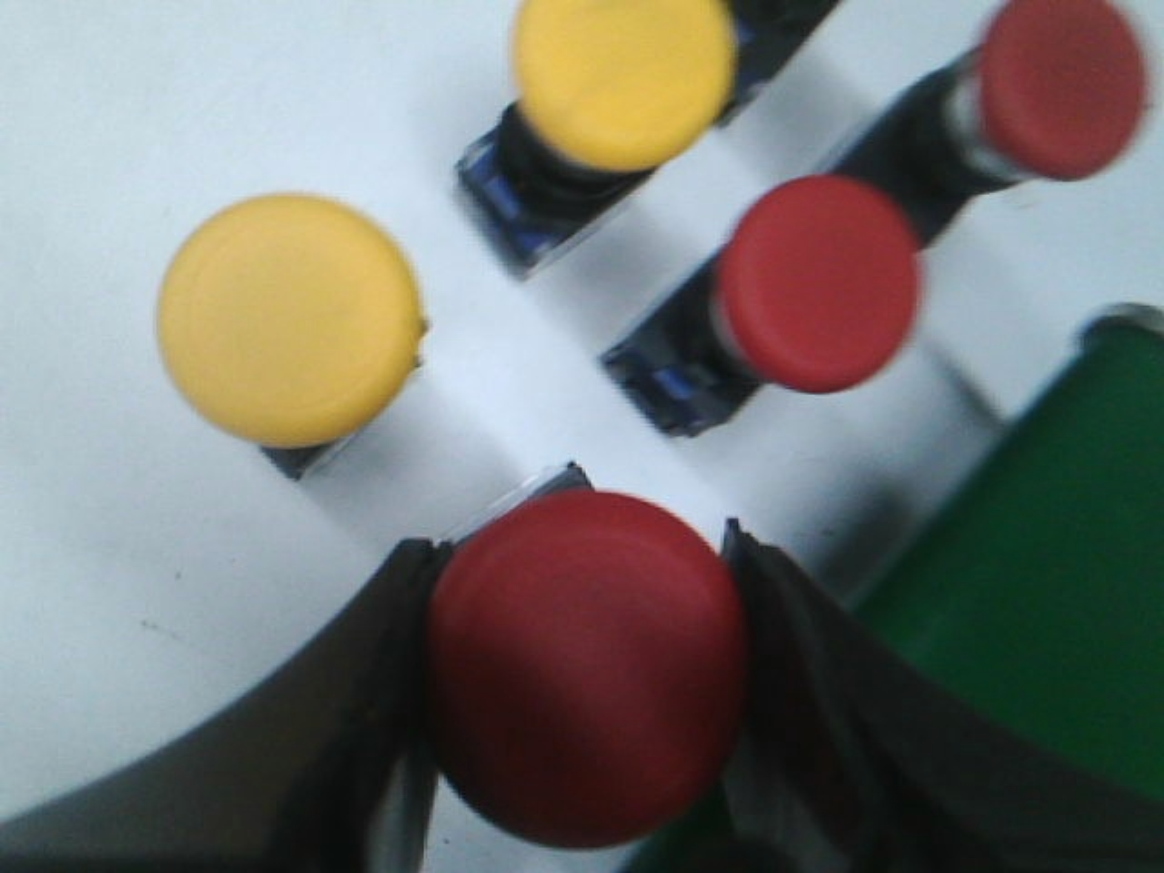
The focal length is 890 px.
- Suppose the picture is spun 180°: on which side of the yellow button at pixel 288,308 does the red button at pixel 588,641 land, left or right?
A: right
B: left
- B
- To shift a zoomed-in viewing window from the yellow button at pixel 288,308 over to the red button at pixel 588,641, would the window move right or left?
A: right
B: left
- A
